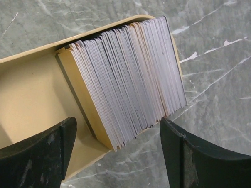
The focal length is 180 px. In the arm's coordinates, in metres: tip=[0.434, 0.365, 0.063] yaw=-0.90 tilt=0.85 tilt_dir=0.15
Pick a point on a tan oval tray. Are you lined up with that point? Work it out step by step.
Tan oval tray: at (12, 100)
Spot straight below the gripper: (117, 121)
Offset right in the image ≈ -0.075 m
Offset up in the image ≈ 0.018 m
Image right, in the arm's axes = (cos(yaw), sin(yaw)) = (cos(-0.90), sin(-0.90)) = (0.622, -0.783)
Image up, in the arm's axes = (-sin(yaw), cos(yaw)) = (0.783, 0.622)
Move = offset right × image right + offset up × image up = -0.075 × (0.622, -0.783) + 0.018 × (0.783, 0.622) = (-0.033, 0.070) m
Target = tip + move = (0.434, 0.365) + (-0.033, 0.070) = (0.401, 0.435) m
Distance to move = √((-0.033)² + 0.070²) = 0.077 m
Lined up (within 0.02 m)? 0.077 ≥ 0.02, so no
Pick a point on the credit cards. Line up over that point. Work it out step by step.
Credit cards: at (128, 83)
Spot straight below the gripper: (117, 121)
Offset right in the image ≈ 0.006 m
Offset up in the image ≈ 0.032 m
Image right, in the arm's axes = (cos(yaw), sin(yaw)) = (cos(-0.90), sin(-0.90)) = (0.622, -0.783)
Image up, in the arm's axes = (-sin(yaw), cos(yaw)) = (0.783, 0.622)
Move = offset right × image right + offset up × image up = 0.006 × (0.622, -0.783) + 0.032 × (0.783, 0.622) = (0.029, 0.015) m
Target = tip + move = (0.434, 0.365) + (0.029, 0.015) = (0.463, 0.380) m
Distance to move = √(0.029² + 0.015²) = 0.033 m
Lined up before the move (within 0.02 m)? 0.033 ≥ 0.02, so no
